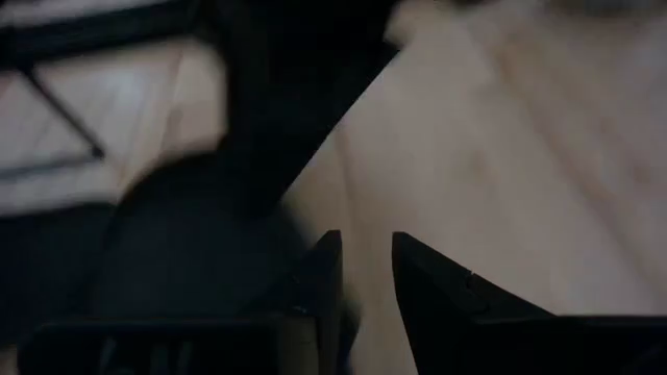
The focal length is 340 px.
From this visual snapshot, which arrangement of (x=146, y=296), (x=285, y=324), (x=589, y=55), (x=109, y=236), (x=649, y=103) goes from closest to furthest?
1. (x=285, y=324)
2. (x=146, y=296)
3. (x=109, y=236)
4. (x=649, y=103)
5. (x=589, y=55)

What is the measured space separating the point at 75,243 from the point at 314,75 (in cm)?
19.1

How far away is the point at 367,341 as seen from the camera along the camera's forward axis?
0.534ft

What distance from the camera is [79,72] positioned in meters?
0.34

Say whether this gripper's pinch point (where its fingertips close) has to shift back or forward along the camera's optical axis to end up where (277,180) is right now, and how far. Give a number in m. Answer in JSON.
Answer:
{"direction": "forward", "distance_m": 0.027}

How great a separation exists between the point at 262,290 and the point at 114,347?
15.1 centimetres

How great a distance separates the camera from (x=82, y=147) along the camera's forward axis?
0.28 meters

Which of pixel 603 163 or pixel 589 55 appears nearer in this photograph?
pixel 603 163

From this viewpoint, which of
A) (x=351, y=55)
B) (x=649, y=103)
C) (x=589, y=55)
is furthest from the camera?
(x=589, y=55)

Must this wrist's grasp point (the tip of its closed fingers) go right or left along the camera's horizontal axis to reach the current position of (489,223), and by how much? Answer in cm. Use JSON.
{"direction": "right", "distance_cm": 7.7}

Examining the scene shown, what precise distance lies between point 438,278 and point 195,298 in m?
0.15

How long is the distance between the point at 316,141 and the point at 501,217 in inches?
4.95

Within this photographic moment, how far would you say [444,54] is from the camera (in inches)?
11.35

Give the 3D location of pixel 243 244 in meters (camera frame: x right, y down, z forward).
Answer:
(-0.054, 0.031, 0.195)

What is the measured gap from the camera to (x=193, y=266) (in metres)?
0.19

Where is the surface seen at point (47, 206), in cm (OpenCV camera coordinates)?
(-20.6, 1.2, 23.8)

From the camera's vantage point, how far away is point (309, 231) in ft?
0.66

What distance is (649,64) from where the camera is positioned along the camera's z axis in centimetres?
25.3

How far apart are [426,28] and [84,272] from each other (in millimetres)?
329

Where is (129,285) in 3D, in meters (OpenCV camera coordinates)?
(-0.114, 0.053, 0.184)

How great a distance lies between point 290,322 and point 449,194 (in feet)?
0.60

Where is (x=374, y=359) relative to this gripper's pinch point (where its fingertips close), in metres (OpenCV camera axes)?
(0.008, 0.061, 0.048)

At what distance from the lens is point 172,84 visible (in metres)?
0.31

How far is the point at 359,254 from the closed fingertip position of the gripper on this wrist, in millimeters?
82

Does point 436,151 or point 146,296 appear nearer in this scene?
point 146,296

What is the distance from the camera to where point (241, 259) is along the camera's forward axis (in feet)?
0.62

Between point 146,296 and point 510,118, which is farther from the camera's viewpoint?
point 510,118
